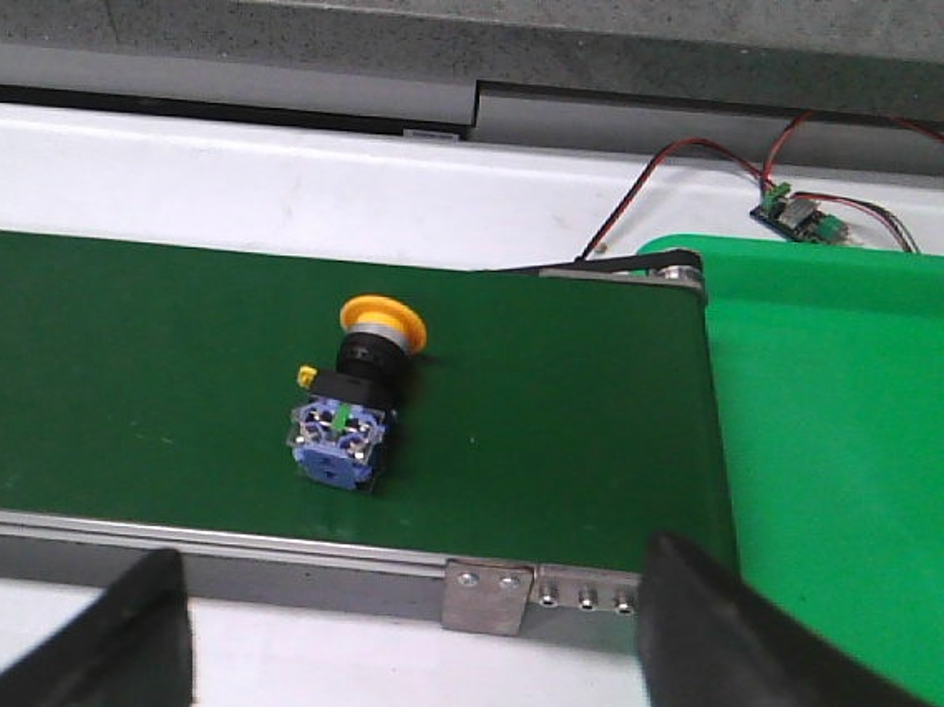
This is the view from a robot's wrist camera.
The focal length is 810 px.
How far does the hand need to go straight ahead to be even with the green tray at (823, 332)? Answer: approximately 338 mm
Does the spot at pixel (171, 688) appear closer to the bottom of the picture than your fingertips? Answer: yes
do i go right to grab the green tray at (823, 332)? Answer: yes
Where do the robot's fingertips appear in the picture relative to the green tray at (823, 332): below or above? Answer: below
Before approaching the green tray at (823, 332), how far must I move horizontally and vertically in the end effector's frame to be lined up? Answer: right: 224 mm, down: 64 mm
